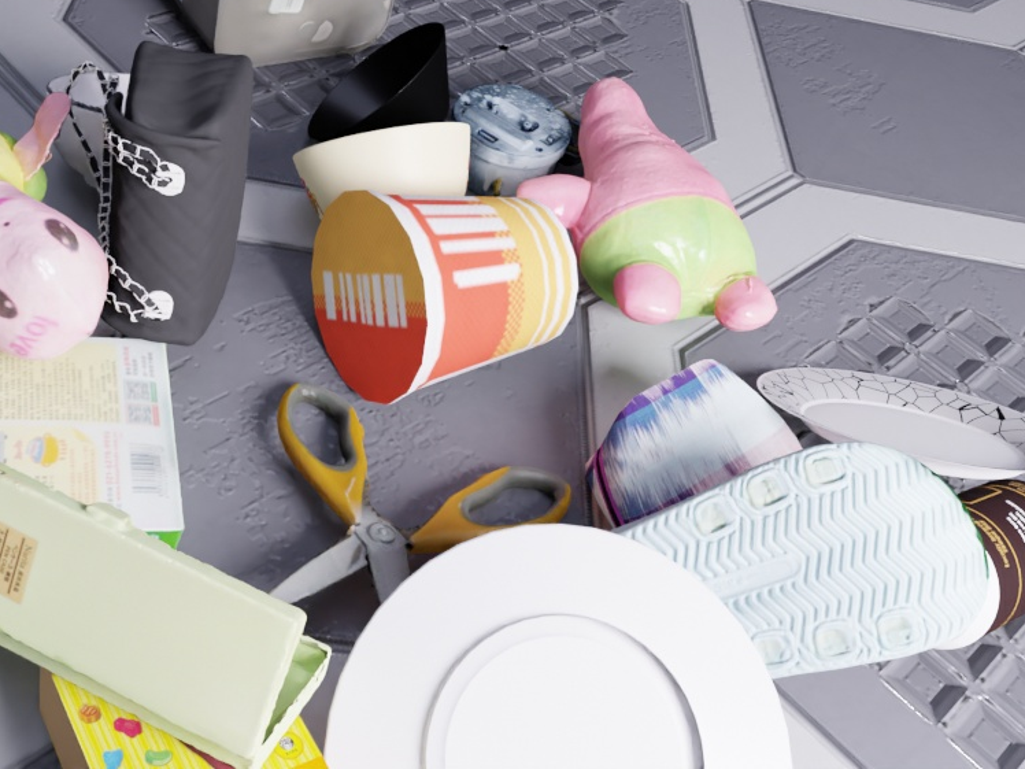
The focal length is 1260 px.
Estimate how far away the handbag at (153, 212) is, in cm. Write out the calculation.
Edges: (151, 41), (151, 341)
Physical span: about 17.1 cm
Span in pixels = 341 - 41 = 300 px
Distance = focal length * physical span / span in pixels = 1260 * 17.1 / 300 = 71.8 cm
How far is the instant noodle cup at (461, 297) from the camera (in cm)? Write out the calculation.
Edges: (312, 296), (578, 296)
Physical span: about 16.0 cm
Span in pixels = 578 - 312 = 266 px
Distance = focal length * physical span / span in pixels = 1260 * 16.0 / 266 = 75.8 cm
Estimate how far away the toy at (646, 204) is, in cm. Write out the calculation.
Edges: (580, 111), (773, 318)
Physical span: about 19.3 cm
Span in pixels = sqrt((773 - 580)^2 + (318 - 111)^2) = 283 px
Distance = focal length * physical span / span in pixels = 1260 * 19.3 / 283 = 85.9 cm
